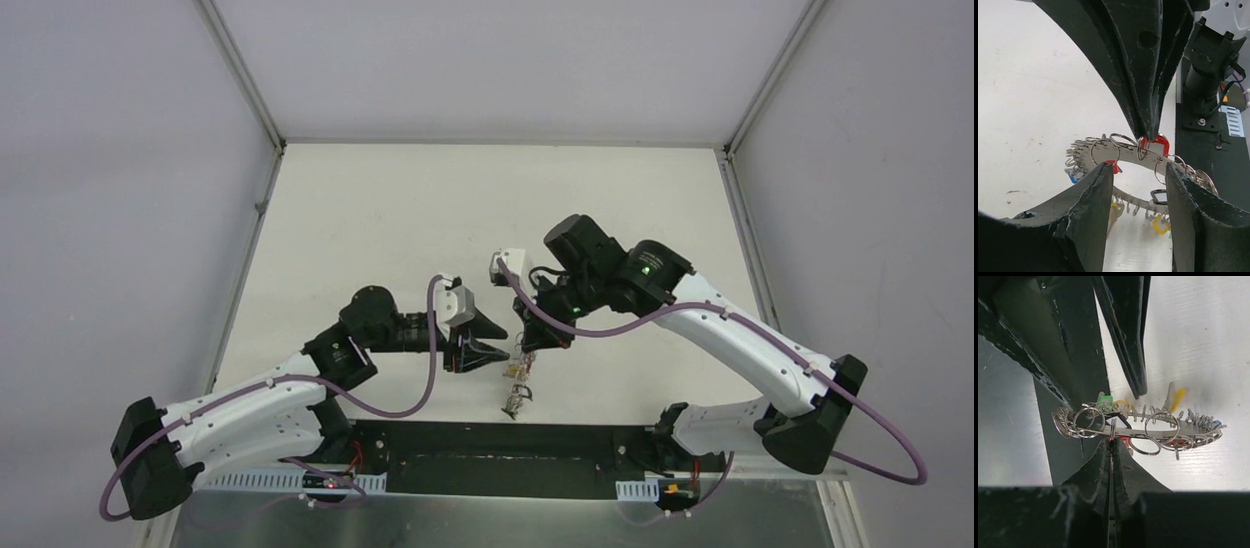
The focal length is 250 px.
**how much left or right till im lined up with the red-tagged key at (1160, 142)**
right 1.5 centimeters

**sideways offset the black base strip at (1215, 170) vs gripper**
right 12.1 centimeters

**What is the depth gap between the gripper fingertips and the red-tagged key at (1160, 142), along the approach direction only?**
2.9 centimeters

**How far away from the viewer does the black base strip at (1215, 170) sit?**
39.8 centimeters

